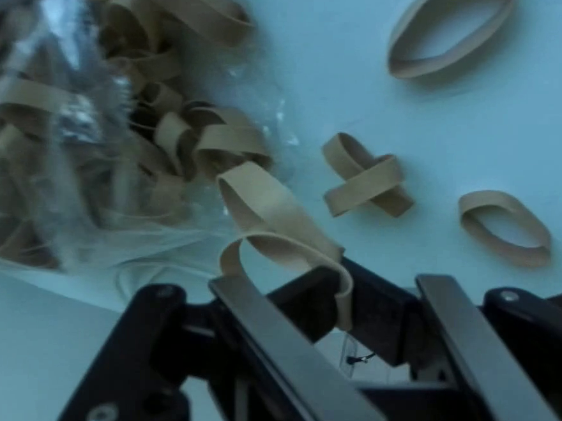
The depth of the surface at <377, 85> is 227 millimetres.
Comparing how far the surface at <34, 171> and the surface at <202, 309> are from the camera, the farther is the surface at <34, 171>.
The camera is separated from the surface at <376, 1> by 202 millimetres.
